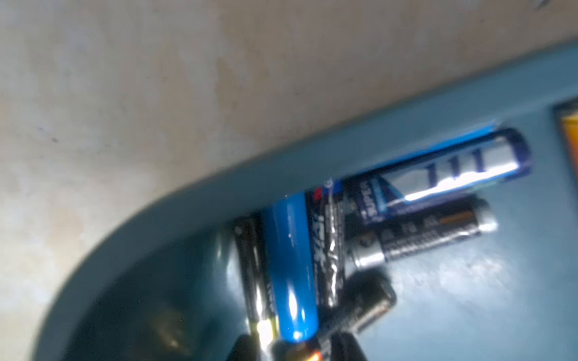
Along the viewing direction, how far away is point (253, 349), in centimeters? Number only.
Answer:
8.9
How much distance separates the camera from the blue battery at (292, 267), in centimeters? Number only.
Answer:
10.3
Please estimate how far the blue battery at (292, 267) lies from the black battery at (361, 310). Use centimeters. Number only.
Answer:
2.9
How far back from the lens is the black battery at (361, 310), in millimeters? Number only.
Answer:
113
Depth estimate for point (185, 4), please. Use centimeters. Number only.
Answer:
9.9
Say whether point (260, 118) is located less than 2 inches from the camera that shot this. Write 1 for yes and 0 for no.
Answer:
0
